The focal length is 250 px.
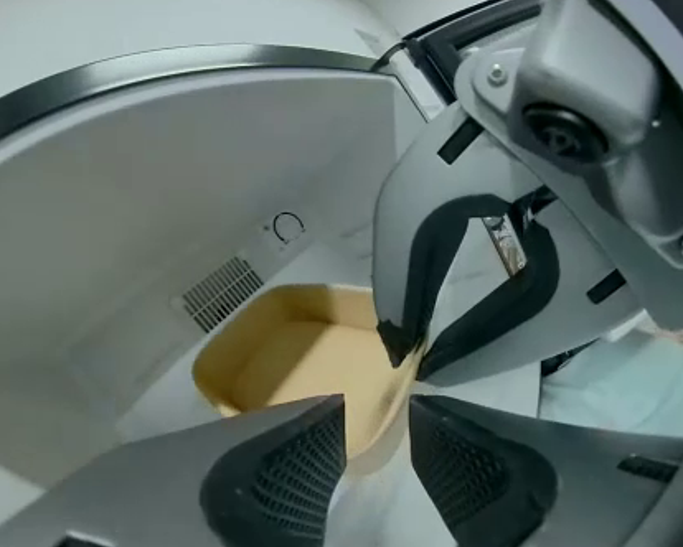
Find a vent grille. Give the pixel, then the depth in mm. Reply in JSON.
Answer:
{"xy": [225, 289], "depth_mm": 275}

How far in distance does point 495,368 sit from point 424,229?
0.076 metres

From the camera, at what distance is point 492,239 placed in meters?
0.247

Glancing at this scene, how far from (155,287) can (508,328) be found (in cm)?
28.2

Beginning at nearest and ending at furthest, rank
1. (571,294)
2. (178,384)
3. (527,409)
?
(571,294) → (178,384) → (527,409)

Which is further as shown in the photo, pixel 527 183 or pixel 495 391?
pixel 495 391

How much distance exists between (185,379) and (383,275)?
23.1 cm

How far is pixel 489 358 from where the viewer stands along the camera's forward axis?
4.02 inches

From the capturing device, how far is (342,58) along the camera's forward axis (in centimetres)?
15.5

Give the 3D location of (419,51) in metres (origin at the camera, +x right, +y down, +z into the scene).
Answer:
(0.066, -0.209, 0.178)

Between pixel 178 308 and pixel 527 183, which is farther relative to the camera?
pixel 178 308

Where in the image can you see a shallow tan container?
(273,358)

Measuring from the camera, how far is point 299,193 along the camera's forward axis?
1.075ft

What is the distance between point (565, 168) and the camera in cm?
5.7

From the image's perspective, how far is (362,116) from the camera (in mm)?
216

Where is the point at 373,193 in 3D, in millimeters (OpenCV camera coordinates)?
(38, -99, 297)

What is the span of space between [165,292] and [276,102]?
20.6cm

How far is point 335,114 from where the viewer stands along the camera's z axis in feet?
0.617

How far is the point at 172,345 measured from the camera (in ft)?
0.742
